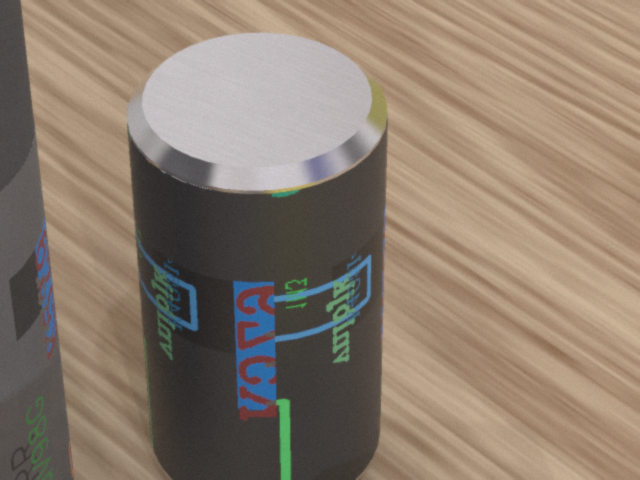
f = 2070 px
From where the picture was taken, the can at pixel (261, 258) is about 51.2 centimetres away.
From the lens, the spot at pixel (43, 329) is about 48.6 centimetres away.
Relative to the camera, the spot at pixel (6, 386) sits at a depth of 47.8 centimetres.
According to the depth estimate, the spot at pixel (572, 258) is 66.2 centimetres from the camera.
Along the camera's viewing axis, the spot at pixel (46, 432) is 50.2 centimetres out.
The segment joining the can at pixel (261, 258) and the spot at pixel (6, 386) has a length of 7.4 centimetres.
